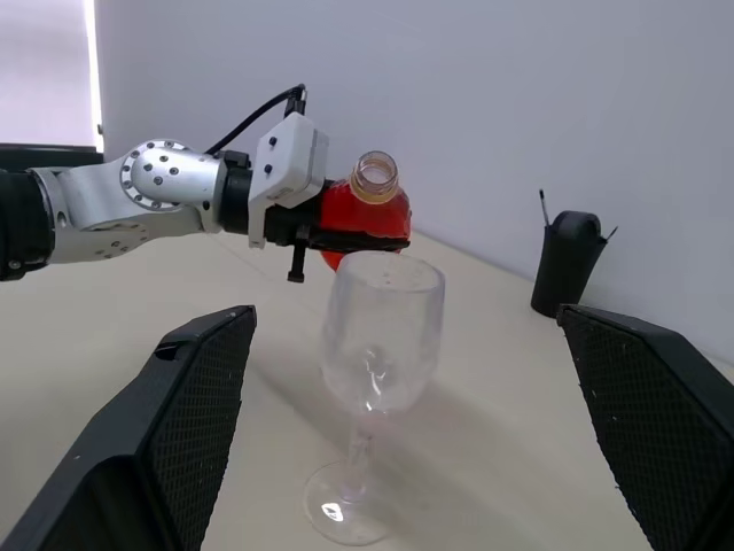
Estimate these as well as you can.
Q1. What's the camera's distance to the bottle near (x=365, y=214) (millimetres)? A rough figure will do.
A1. From the viewpoint of this photo, the bottle near (x=365, y=214) is 306 millimetres away.

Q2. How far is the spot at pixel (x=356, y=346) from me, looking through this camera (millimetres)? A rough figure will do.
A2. The photo places the spot at pixel (x=356, y=346) at a depth of 253 millimetres.

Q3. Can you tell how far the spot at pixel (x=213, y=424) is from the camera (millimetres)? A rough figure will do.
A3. The spot at pixel (x=213, y=424) appears at a camera distance of 77 millimetres.

